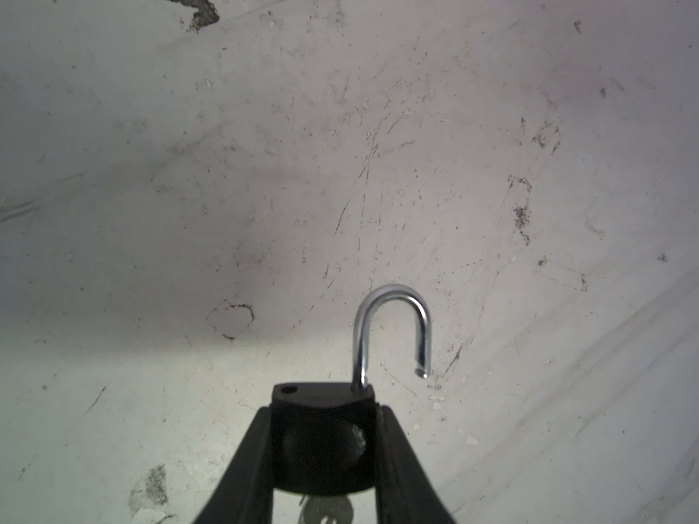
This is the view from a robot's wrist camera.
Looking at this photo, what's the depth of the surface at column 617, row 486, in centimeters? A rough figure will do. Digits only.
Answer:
25
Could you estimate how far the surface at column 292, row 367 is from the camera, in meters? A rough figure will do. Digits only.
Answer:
0.17
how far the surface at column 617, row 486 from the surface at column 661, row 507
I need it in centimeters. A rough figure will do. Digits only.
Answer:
5
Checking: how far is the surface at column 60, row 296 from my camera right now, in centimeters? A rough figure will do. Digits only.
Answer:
13
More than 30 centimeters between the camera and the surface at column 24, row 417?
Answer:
nope
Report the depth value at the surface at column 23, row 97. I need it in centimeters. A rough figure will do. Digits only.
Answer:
13
